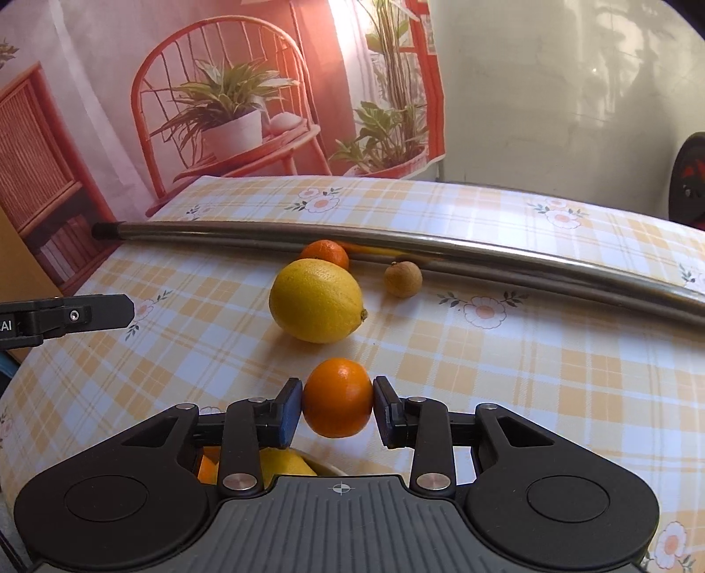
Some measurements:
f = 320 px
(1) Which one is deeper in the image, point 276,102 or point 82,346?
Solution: point 276,102
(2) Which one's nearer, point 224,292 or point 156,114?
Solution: point 224,292
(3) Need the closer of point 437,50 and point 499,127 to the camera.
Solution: point 437,50
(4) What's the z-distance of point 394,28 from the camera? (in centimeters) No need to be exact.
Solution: 66
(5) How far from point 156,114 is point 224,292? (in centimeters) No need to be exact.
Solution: 50
